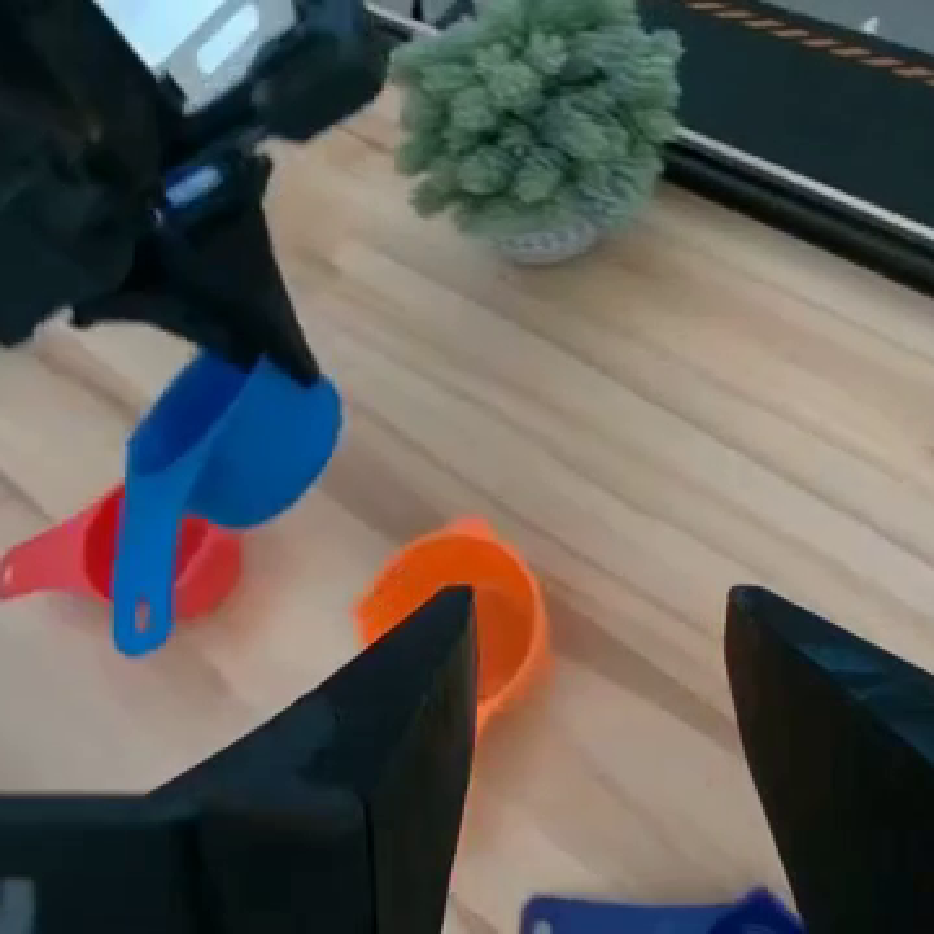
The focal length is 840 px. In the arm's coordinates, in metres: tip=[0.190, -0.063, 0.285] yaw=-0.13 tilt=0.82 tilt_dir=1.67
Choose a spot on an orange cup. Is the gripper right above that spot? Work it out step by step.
Orange cup: at (463, 556)
Where the gripper would land: (714, 789)
Offset right in the picture ≈ -0.107 m
Offset up in the picture ≈ 0.102 m
Picture right, in the arm's axes = (cos(yaw), sin(yaw)) = (cos(-0.13), sin(-0.13)) = (0.992, -0.130)
Picture up, in the arm's axes = (-sin(yaw), cos(yaw)) = (0.130, 0.992)
Move = offset right * picture right + offset up * picture up = -0.107 * (0.992, -0.130) + 0.102 * (0.130, 0.992) = (-0.093, 0.115) m
New position = tip + move = (0.190, -0.063) + (-0.093, 0.115) = (0.097, 0.052) m
Length of the move = sqrt((-0.093)^2 + 0.115^2) = 0.148 m
Lined up (within 0.02 m)? 0.148 >= 0.02, so no
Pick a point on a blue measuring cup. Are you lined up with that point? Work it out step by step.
Blue measuring cup: at (232, 444)
Where the gripper would land: (714, 789)
Offset right in the picture ≈ -0.153 m
Offset up in the picture ≈ 0.106 m
Picture right, in the arm's axes = (cos(yaw), sin(yaw)) = (cos(-0.13), sin(-0.13)) = (0.992, -0.130)
Picture up, in the arm's axes = (-sin(yaw), cos(yaw)) = (0.130, 0.992)
Move = offset right * picture right + offset up * picture up = -0.153 * (0.992, -0.130) + 0.106 * (0.130, 0.992) = (-0.138, 0.125) m
New position = tip + move = (0.190, -0.063) + (-0.138, 0.125) = (0.052, 0.062) m
Length of the move = sqrt((-0.138)^2 + 0.125^2) = 0.186 m
Lined up (within 0.02 m)? 0.186 >= 0.02, so no
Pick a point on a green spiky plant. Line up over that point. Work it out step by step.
Green spiky plant: at (543, 86)
Where the gripper would land: (714, 789)
Offset right in the picture ≈ -0.051 m
Offset up in the picture ≈ 0.318 m
Picture right, in the arm's axes = (cos(yaw), sin(yaw)) = (cos(-0.13), sin(-0.13)) = (0.992, -0.130)
Picture up, in the arm's axes = (-sin(yaw), cos(yaw)) = (0.130, 0.992)
Move = offset right * picture right + offset up * picture up = -0.051 * (0.992, -0.130) + 0.318 * (0.130, 0.992) = (-0.009, 0.322) m
New position = tip + move = (0.190, -0.063) + (-0.009, 0.322) = (0.181, 0.259) m
Length of the move = sqrt((-0.009)^2 + 0.322^2) = 0.322 m
Lined up before the move (within 0.02 m)? 0.322 >= 0.02, so no
